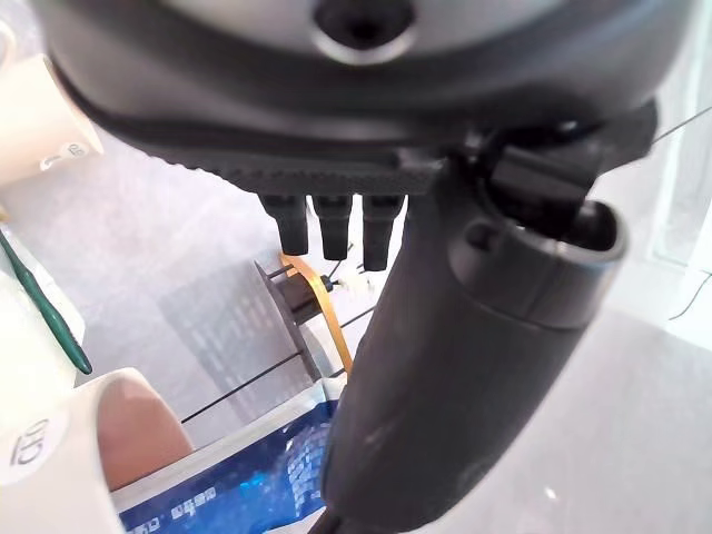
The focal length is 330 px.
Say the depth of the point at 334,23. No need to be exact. Around 4 centimeters.
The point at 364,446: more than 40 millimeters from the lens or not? Yes.
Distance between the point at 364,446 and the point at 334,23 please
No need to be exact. Around 8 centimeters.
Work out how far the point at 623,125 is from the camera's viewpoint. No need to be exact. Around 5 centimeters.
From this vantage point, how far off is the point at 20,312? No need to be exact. Around 27 centimeters.
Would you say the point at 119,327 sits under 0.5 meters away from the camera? Yes.
